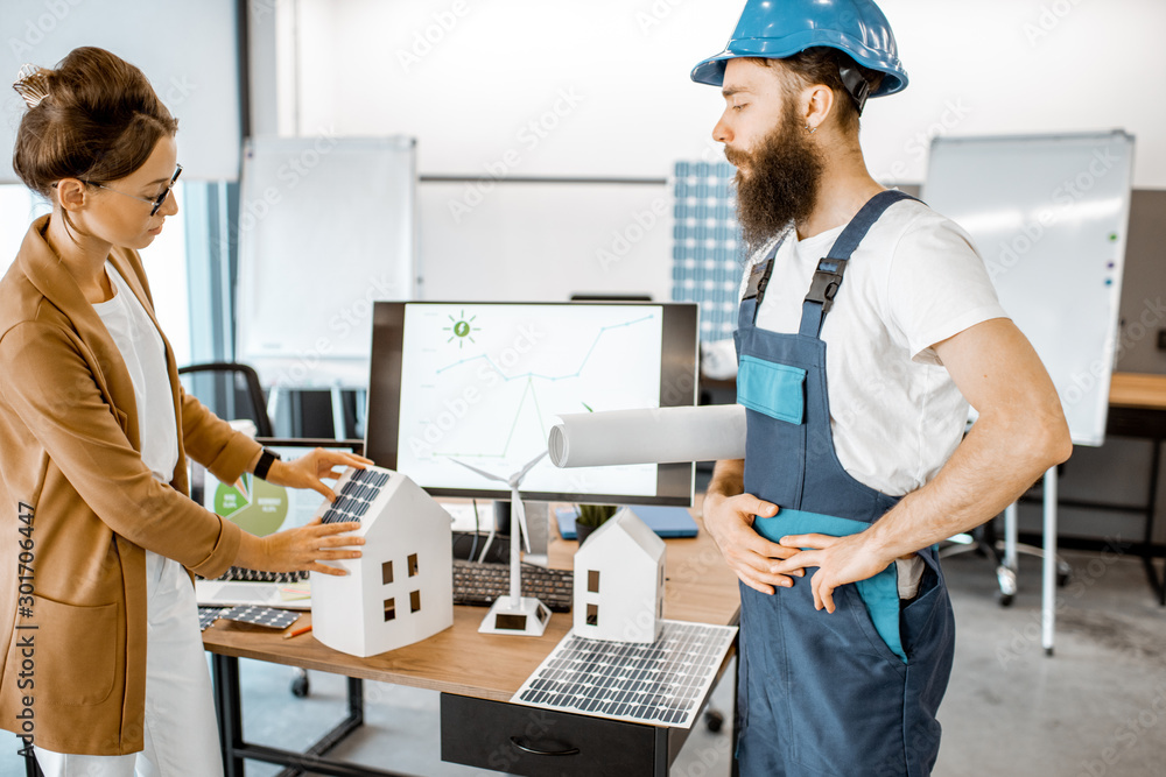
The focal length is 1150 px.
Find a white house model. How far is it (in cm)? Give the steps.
Location: (386, 567)
Endpoints: (372, 654), (398, 474)
Apparent size = √((398 − 372)² + (654 − 474)²) = 182 px
True size ≈ 26.4 cm
Depth = focal length × true size / apparent size = 1150 × 26.4 / 182 = 166.8 cm
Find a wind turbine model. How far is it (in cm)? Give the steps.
Location: (515, 602)
Endpoints: (513, 474), (518, 633)
Apparent size = √((518 − 513)² + (633 − 474)²) = 159 px
True size ≈ 24.3 cm
Depth = focal length × true size / apparent size = 1150 × 24.3 / 159 = 175.8 cm
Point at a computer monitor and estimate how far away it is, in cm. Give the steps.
Location: (521, 393)
Endpoints: (370, 397), (694, 388)
Apparent size = √((694 − 370)² + (397 − 388)²) = 324 px
True size ≈ 53.4 cm
Depth = focal length × true size / apparent size = 1150 × 53.4 / 324 = 189.5 cm
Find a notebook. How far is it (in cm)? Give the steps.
Location: (261, 522)
Endpoints: (239, 605), (287, 439)
Apparent size = √((287 − 239)² + (605 − 439)²) = 173 px
True size ≈ 29.9 cm
Depth = focal length × true size / apparent size = 1150 × 29.9 / 173 = 198.8 cm
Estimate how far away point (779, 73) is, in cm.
149.8
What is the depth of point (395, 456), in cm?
192.5
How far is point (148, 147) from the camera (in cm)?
152.8
